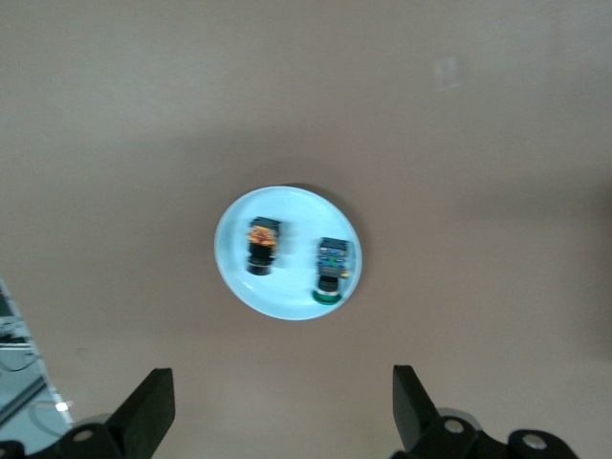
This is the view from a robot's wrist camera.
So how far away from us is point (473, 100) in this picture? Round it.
Its depth is about 38 centimetres.
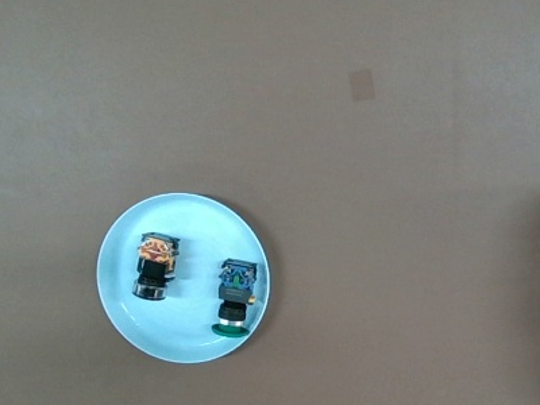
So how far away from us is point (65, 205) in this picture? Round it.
Its depth is about 59 centimetres.
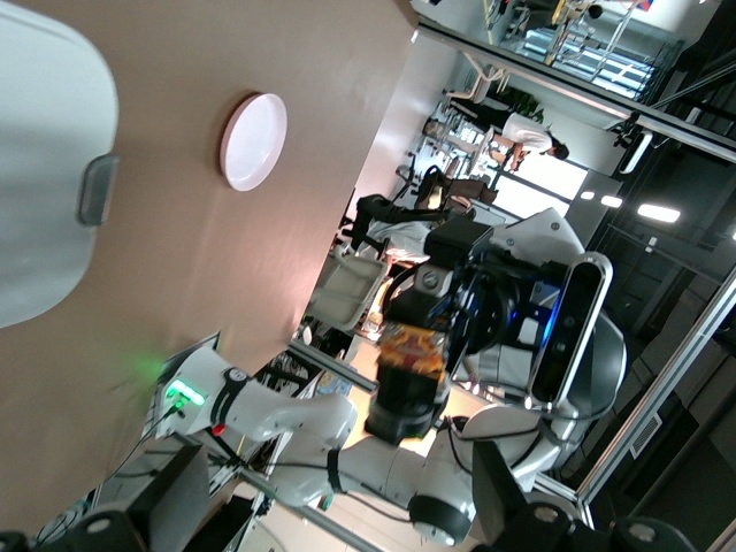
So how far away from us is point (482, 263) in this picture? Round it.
Its depth is about 32 centimetres.
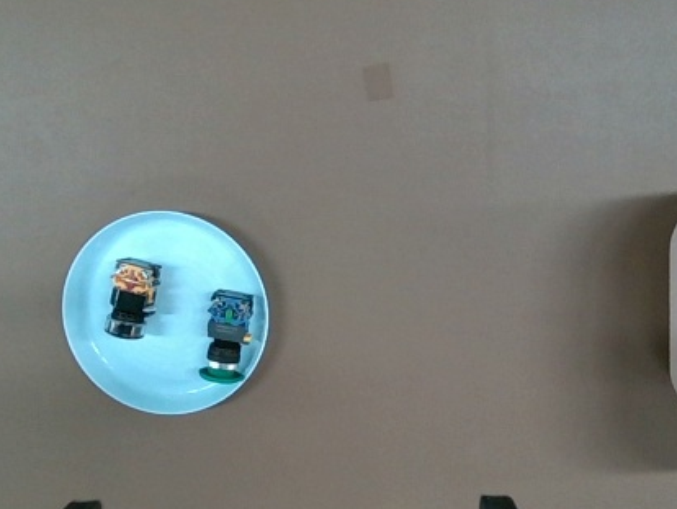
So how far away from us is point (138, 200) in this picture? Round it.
Its depth is about 56 centimetres.
